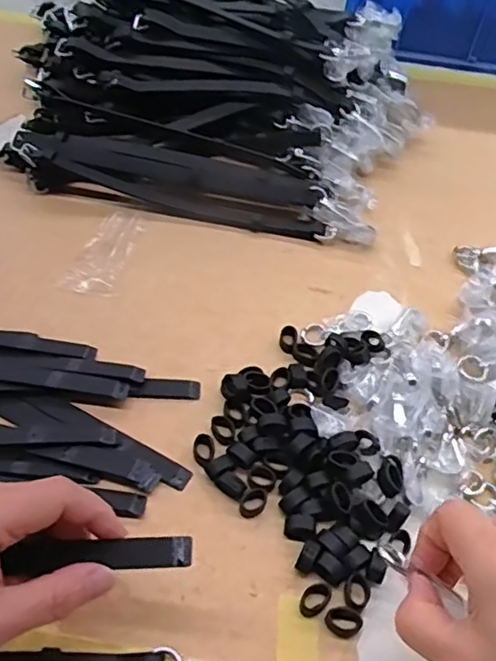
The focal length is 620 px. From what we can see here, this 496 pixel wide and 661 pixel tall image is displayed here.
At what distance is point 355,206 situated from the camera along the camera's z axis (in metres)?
0.591

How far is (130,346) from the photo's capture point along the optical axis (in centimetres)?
48.9

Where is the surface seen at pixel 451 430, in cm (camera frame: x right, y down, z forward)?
(14.6, 7.2, 44.8)

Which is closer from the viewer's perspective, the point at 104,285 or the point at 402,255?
the point at 104,285

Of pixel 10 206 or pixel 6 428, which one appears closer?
pixel 6 428

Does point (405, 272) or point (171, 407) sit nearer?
point (171, 407)

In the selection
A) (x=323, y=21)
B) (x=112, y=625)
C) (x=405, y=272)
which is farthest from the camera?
(x=323, y=21)

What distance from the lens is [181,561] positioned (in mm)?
320

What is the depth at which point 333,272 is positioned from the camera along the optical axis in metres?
0.554

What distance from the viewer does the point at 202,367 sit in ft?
1.572

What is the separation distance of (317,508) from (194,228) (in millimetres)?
284

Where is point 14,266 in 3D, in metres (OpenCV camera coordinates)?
(-0.193, -0.053, 0.516)

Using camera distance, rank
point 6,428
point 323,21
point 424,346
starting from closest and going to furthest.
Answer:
point 6,428, point 424,346, point 323,21

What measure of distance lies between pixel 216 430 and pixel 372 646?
6.53 inches

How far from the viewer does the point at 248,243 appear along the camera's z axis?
1.854 feet

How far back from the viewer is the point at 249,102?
2.067 feet

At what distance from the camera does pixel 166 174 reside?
1.903ft

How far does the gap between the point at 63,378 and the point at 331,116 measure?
372 mm

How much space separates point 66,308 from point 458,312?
0.323 metres

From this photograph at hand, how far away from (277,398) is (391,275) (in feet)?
0.610

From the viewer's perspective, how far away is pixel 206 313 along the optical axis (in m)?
0.509

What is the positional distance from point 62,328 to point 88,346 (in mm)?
31

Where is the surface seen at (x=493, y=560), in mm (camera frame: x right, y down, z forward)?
(110, 103, 280)
